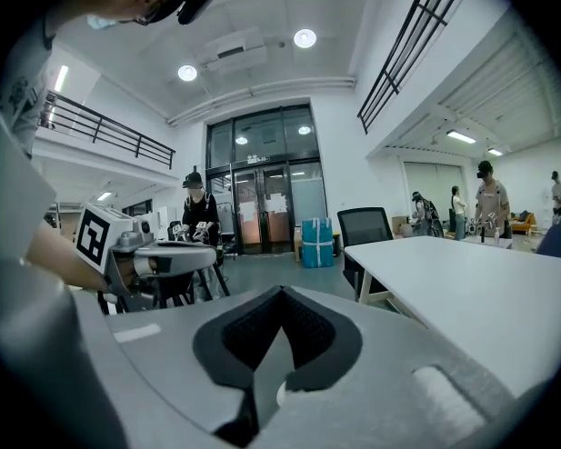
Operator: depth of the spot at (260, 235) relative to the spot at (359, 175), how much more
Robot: 0.73m.
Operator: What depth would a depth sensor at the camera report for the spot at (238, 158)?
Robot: 3.69m.
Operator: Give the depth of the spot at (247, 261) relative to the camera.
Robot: 3.16m.
